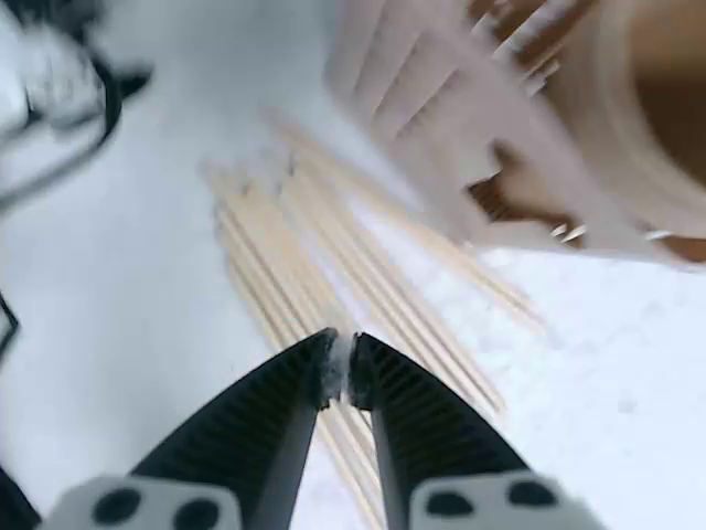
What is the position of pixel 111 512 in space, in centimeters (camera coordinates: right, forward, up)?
(-3.7, 7.3, -3.6)

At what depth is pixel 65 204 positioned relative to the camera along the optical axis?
28.6cm

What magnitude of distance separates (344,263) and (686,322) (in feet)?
0.754

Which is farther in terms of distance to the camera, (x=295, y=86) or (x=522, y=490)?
(x=295, y=86)

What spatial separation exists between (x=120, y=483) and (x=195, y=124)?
0.840 ft

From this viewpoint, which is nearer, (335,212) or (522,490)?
(522,490)

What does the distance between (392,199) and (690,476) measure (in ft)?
0.896

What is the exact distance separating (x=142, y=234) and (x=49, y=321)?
7.1 centimetres

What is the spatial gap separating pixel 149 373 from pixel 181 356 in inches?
0.81

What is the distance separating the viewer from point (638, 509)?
0.327 metres

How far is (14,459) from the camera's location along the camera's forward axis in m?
0.284

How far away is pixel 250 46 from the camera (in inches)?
11.96

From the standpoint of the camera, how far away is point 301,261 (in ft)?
0.984

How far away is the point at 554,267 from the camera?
0.319 metres

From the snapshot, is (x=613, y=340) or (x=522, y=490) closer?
(x=522, y=490)

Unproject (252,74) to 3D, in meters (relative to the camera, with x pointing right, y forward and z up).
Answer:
(-0.068, 0.304, 0.116)

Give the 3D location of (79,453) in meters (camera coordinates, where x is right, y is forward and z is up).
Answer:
(-0.164, 0.288, -0.108)

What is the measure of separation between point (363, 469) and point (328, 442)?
1.09 inches

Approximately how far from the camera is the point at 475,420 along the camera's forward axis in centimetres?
10.1

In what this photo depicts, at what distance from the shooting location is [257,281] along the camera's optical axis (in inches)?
11.70

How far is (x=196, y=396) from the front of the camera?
29.8 cm
